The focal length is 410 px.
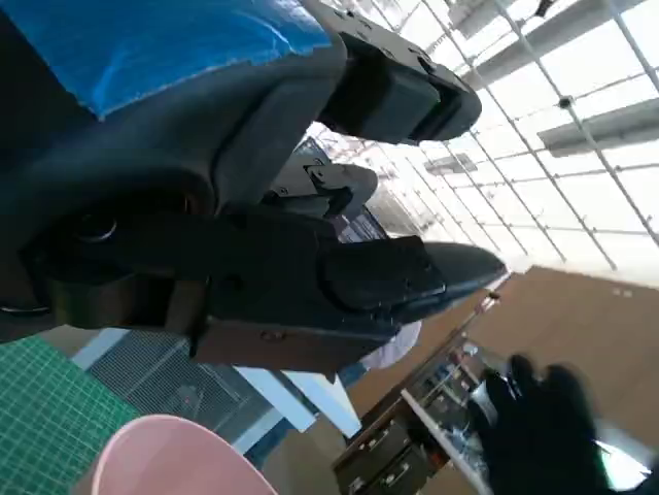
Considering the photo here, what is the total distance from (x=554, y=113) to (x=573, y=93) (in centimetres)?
21.6

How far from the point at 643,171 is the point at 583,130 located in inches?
16.19

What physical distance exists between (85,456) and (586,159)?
3.10 m

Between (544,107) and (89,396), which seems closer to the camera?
(89,396)

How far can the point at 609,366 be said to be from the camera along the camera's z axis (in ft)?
6.50

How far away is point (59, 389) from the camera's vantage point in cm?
34.7

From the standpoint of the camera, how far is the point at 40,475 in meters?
0.27

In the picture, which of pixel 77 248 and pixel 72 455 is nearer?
pixel 77 248

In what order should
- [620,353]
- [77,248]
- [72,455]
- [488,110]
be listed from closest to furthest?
[77,248]
[72,455]
[620,353]
[488,110]

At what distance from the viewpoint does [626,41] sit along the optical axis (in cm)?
194.4

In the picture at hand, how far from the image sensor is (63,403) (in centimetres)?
33.7

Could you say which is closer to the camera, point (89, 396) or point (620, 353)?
point (89, 396)

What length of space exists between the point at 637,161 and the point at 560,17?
964mm

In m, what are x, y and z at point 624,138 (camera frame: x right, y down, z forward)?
(1.705, -0.640, 2.298)

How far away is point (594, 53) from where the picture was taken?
2119 mm

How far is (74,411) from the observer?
0.34 meters

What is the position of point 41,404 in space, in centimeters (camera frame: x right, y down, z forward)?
(-22.8, 12.3, 31.9)

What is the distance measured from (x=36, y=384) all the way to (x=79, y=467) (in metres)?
0.08

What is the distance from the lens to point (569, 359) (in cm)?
218.5

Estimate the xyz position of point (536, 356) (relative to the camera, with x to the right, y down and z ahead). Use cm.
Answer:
(123.4, 62.7, 236.9)

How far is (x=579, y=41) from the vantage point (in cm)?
214.3

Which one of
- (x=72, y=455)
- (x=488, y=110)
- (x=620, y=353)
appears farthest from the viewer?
(x=488, y=110)

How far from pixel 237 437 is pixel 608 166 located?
2.70 meters
